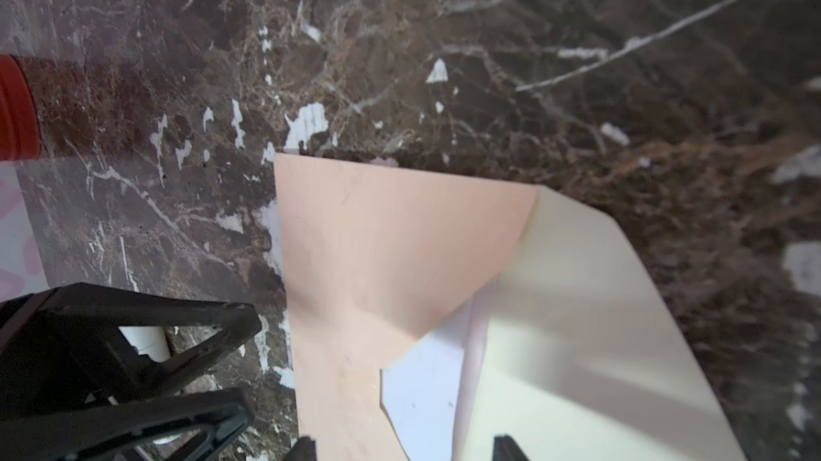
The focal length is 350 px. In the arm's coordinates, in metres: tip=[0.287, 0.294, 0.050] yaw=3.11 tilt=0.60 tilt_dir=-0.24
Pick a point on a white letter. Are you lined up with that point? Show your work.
White letter: pixel (425, 399)
Where the gripper would land if lowered vertically: (457, 345)
Gap right in the image: about -0.011 m
Gap up in the image: about -0.026 m
Image right, in the arm's axes = (cos(yaw), sin(yaw)) = (cos(3.11), sin(3.11)) = (-1.000, 0.032)
Image up, in the arm's axes = (-sin(yaw), cos(yaw)) = (-0.032, -1.000)
Move = gap right * image right + gap up * image up = -0.011 * (-1.000, 0.032) + (-0.026) * (-0.032, -1.000) = (0.012, 0.026) m
New position = tip + move = (0.287, 0.294) + (0.012, 0.026) = (0.299, 0.320) m
Distance to move = sqrt(0.012^2 + 0.026^2) = 0.029 m
Lined up (within 0.02 m)? 0.029 >= 0.02, so no
